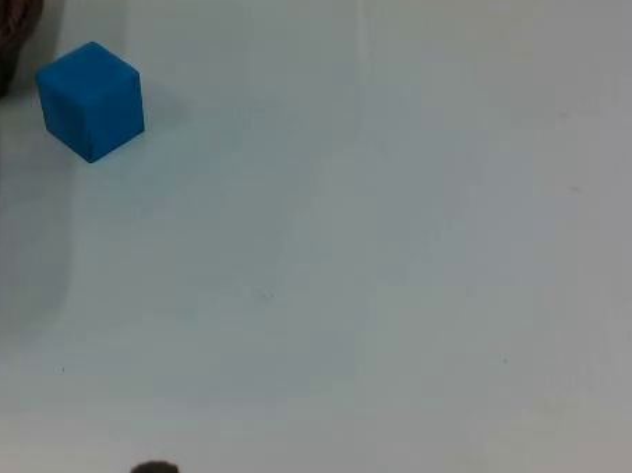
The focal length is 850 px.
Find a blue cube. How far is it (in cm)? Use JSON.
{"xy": [92, 99], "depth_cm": 53.5}
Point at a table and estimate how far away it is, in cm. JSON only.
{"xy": [402, 279], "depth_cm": 50.2}
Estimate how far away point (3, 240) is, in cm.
52.6
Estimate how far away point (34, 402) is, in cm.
45.0
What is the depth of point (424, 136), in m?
0.585
